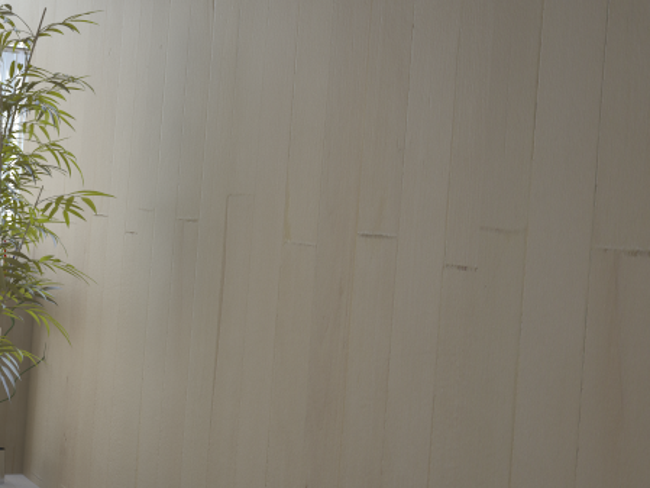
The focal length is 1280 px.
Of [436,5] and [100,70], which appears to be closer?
[436,5]

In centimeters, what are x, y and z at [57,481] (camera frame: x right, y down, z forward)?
(-101, 90, 481)

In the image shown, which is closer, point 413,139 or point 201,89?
point 413,139

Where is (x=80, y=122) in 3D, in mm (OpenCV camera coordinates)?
(-934, -464, 4830)

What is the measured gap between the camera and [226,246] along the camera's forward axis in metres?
3.59

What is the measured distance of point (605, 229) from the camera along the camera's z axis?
88.0 inches

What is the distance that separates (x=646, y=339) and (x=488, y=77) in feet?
2.19

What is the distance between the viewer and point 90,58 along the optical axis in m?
4.77

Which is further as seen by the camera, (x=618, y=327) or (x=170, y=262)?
(x=170, y=262)

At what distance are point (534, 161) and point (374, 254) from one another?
0.58 m

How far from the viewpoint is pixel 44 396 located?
5020 millimetres

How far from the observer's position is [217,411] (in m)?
3.58

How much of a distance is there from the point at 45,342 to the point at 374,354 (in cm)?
245

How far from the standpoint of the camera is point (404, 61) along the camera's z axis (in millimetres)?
2829

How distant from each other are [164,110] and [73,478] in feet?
4.80

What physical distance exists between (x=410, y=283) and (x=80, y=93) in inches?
97.0

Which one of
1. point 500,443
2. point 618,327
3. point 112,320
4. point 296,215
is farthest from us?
point 112,320

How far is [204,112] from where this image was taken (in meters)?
3.78

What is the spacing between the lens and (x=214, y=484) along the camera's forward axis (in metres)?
3.57

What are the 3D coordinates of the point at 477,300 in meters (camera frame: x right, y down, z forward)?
(0.30, 0.11, 2.55)

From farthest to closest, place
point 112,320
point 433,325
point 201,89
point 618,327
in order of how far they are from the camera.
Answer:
1. point 112,320
2. point 201,89
3. point 433,325
4. point 618,327

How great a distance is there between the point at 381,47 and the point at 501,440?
3.15 ft

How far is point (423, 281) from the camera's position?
2.72 metres
